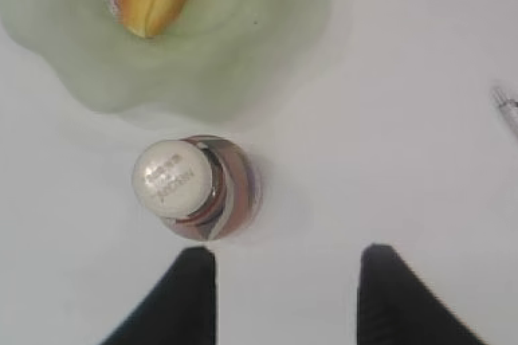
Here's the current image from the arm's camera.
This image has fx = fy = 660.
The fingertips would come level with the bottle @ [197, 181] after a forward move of 14.1 cm.
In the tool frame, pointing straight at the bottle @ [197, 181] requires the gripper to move down.
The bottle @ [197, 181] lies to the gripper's left.
